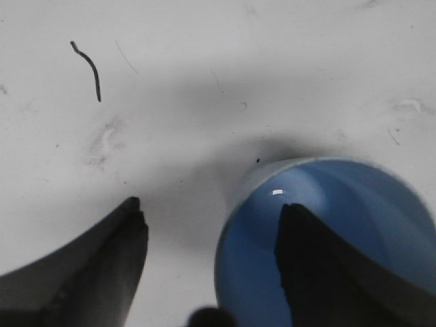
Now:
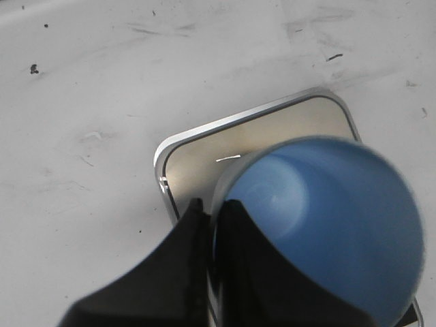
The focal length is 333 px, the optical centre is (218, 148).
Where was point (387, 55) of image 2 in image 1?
out of view
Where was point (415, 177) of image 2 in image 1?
out of view
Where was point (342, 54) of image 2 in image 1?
out of view
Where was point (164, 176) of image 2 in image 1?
out of view
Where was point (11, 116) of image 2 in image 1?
[318, 49]
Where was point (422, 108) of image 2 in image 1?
out of view
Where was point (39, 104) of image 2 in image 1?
[356, 44]
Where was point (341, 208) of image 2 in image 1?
out of view
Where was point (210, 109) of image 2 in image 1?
out of view
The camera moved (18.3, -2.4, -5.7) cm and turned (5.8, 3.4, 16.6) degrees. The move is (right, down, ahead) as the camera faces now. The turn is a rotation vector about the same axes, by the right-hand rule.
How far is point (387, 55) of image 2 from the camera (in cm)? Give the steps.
Same point in image 1: out of view, so can't triangulate
Depth by eye ≈ 27.9 cm
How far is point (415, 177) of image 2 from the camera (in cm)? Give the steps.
Same point in image 1: out of view, so can't triangulate
Depth by eye ≈ 27.2 cm
